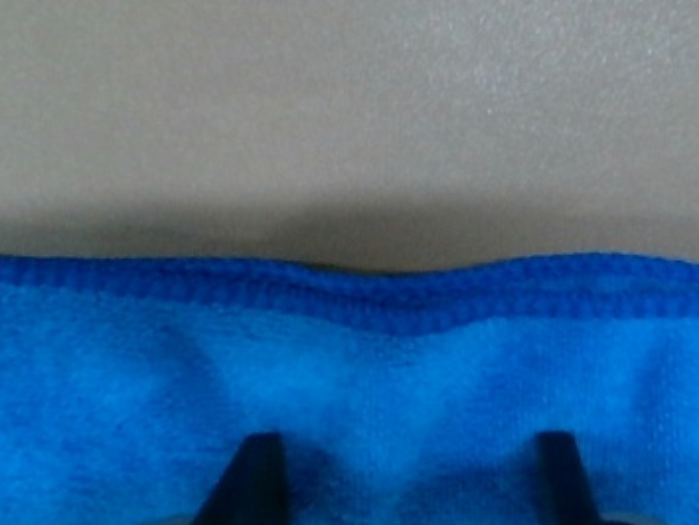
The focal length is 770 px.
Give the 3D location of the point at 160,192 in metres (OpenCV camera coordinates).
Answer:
(-0.035, -0.013, 0.148)

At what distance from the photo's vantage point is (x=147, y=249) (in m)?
0.15

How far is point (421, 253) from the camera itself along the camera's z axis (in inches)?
5.76

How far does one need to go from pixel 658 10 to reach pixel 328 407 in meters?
0.10

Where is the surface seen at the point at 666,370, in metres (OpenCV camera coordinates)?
(0.057, 0.020, 0.134)

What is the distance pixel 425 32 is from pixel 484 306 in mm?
52

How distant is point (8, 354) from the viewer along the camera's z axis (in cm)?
14.9

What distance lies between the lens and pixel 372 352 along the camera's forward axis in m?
0.14

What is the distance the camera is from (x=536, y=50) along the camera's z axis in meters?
0.14

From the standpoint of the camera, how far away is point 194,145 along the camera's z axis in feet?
0.48

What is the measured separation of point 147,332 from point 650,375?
9.1 centimetres

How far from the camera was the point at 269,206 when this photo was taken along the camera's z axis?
5.78 inches

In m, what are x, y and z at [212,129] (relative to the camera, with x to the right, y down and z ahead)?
(-0.025, -0.025, 0.145)

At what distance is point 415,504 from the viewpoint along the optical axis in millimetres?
143

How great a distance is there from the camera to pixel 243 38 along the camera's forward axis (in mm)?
142

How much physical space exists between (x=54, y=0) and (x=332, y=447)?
0.316 feet

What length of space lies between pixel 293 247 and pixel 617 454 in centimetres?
7.1
